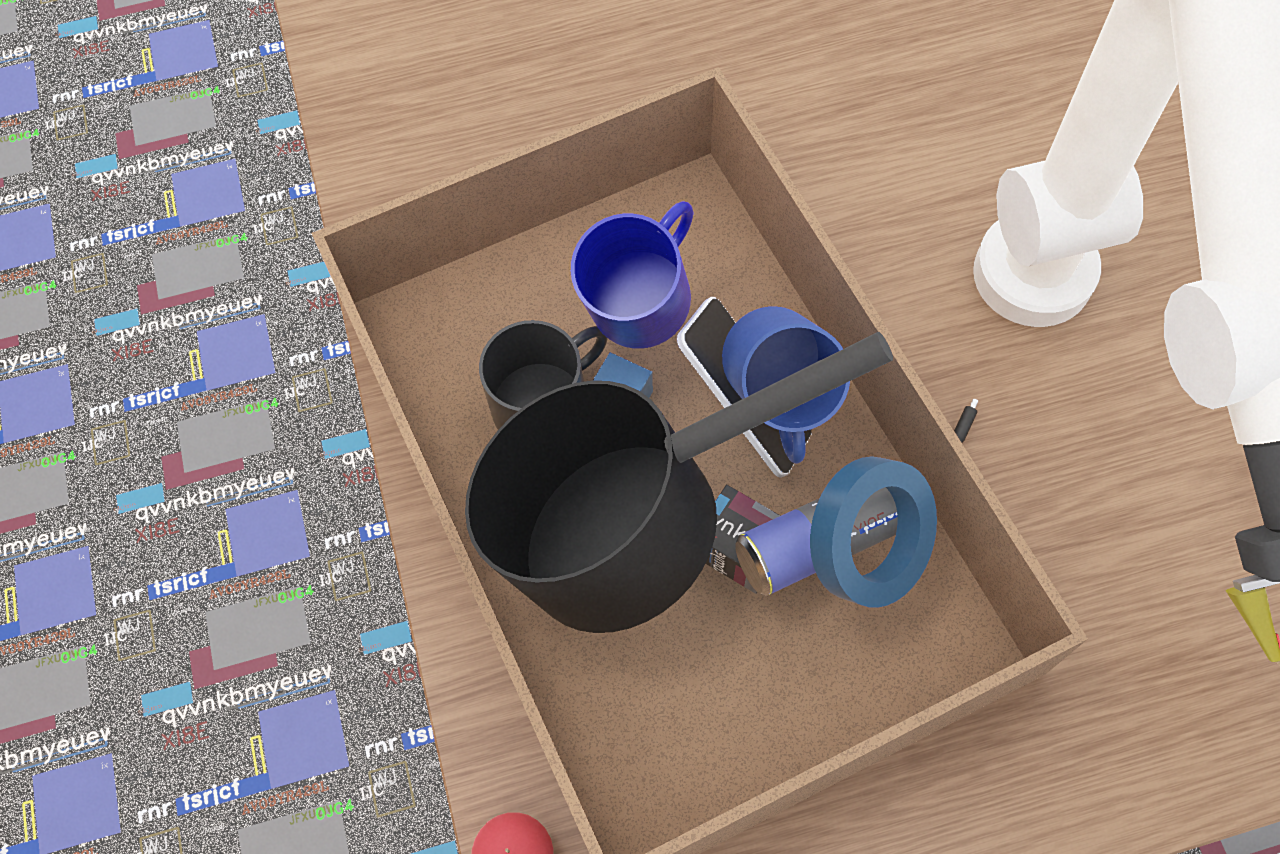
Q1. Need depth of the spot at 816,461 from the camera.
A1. 113.7 centimetres

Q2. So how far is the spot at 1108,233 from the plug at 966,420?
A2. 20.0 centimetres

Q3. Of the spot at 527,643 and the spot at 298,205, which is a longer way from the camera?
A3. the spot at 298,205

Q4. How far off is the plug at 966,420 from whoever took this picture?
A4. 114.0 centimetres

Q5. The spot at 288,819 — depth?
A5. 187.9 centimetres

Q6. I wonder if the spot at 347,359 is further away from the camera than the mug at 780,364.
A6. yes

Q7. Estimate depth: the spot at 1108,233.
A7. 107.8 centimetres

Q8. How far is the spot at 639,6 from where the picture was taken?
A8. 135.6 centimetres

